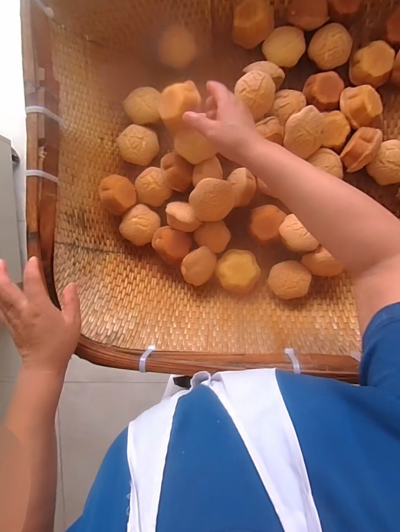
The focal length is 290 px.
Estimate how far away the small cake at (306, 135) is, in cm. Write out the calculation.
Edges: (306, 106), (306, 159)
Physical span ≈ 9.0 cm
Span in the image = 159 - 106 = 53 px
Depth = focal length × physical span / span in the image = 290 × 9.0 / 53 = 49.2 cm
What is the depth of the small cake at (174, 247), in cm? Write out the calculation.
Edges: (156, 231), (185, 256)
Physical span ≈ 7.4 cm
Span in the image = √((185 - 156)² + (256 - 231)²) = 38 px
Depth = focal length × physical span / span in the image = 290 × 7.4 / 38 = 56.5 cm
